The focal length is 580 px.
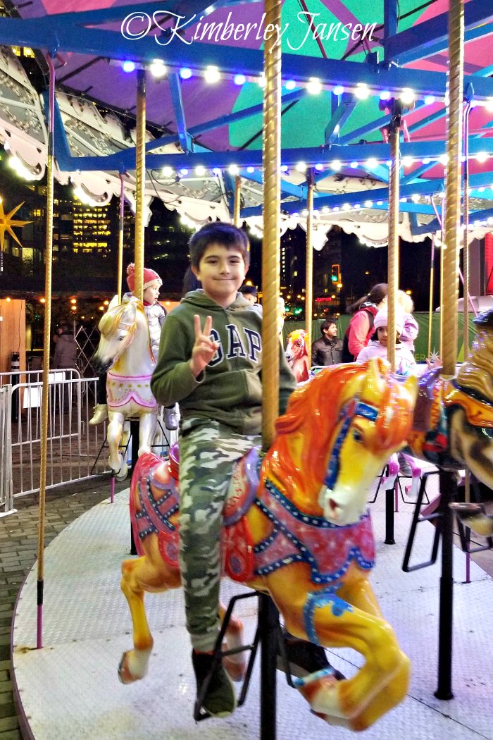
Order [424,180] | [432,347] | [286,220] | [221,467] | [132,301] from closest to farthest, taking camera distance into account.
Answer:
[221,467]
[132,301]
[424,180]
[286,220]
[432,347]

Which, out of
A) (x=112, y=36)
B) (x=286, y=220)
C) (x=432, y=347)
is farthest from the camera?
(x=432, y=347)

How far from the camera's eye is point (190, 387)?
150 centimetres

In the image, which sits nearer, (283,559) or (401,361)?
(283,559)

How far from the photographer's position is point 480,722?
1.82 m

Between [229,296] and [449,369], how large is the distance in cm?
69

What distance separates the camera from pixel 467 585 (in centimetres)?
290

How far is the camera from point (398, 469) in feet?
11.9

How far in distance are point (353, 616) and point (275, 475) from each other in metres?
0.34

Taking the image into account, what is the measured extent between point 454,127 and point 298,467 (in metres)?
1.33

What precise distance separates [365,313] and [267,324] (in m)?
2.98

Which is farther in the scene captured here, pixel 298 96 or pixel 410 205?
pixel 410 205

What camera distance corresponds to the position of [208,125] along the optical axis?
4262 millimetres

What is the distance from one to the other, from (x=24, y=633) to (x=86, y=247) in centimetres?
1545

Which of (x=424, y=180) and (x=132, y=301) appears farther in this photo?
(x=424, y=180)

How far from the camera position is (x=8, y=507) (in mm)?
4445

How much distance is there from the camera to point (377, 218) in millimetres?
7227

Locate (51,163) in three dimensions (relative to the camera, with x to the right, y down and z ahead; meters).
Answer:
(-0.77, -0.82, 2.32)

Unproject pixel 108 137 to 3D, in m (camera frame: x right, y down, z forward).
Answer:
(-1.26, -2.12, 5.34)

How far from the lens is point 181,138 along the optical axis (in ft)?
13.9

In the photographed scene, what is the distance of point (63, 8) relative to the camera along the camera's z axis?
3684mm

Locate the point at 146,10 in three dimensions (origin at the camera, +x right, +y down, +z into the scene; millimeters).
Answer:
(-469, -1676, 2730)

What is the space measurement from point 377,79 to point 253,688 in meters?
2.81
